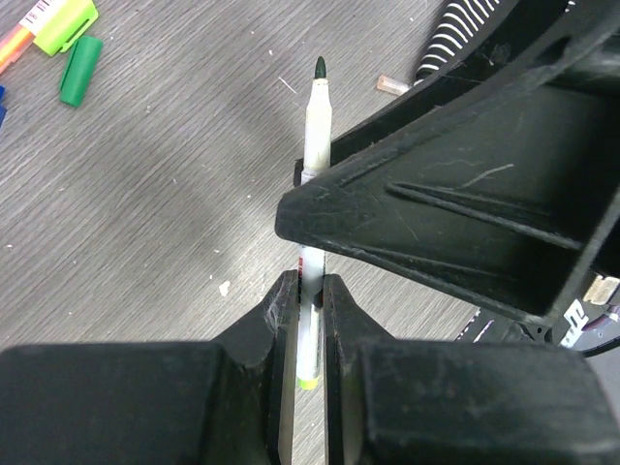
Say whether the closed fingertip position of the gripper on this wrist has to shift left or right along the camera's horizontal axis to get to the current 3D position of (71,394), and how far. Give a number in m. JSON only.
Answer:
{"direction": "left", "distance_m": 0.018}

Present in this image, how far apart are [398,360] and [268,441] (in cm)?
5.1

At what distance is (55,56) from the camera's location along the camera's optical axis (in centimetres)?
22.3

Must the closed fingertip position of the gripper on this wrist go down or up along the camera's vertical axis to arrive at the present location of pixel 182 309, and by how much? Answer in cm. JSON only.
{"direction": "down", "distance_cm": 3.5}

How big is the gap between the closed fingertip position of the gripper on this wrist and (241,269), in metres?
0.134

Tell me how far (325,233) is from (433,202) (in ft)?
0.105

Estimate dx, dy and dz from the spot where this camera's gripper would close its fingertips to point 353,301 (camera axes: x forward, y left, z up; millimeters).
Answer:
(-39, -15, -3)

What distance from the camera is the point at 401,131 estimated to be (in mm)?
100

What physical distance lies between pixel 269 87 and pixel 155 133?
0.279 feet

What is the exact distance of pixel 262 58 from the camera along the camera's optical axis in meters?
0.266

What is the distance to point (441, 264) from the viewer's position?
0.364ft

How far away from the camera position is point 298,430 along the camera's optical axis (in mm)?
303

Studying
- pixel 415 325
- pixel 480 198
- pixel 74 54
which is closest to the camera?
pixel 480 198

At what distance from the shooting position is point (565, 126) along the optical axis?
0.090m

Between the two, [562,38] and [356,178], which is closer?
[562,38]

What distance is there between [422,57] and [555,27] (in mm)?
241

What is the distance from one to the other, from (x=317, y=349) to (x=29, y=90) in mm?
222

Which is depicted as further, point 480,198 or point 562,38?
point 480,198

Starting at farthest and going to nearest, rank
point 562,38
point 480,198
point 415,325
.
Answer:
point 415,325 > point 480,198 > point 562,38

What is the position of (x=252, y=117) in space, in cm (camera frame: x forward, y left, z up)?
(26.7, 4.1, 8.2)

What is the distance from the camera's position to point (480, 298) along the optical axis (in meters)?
0.105

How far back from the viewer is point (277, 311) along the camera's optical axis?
102 millimetres

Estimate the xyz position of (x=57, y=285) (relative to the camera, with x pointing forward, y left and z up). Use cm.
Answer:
(23.4, 15.7, -3.2)

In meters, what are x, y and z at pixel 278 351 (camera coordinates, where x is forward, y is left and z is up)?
(0.083, 0.007, -0.026)

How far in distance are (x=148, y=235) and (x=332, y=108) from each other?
16.2cm

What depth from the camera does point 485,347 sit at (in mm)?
35
